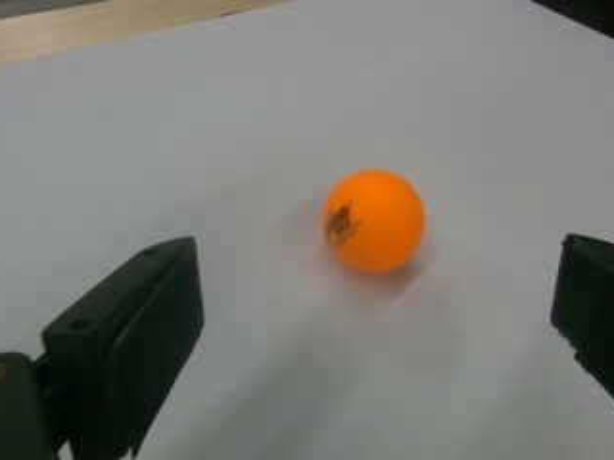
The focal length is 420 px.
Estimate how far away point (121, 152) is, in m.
0.196
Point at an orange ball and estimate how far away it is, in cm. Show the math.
Pixel: (373, 215)
Edges: (323, 220), (425, 220)
Size in pixels = 425 - 323 = 102 px
True size: about 3.7 cm
Distance from the camera = focal length * true size / size in pixels = 420 * 3.7 / 102 = 15.2 cm
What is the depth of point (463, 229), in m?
0.194
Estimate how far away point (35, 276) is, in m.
0.150
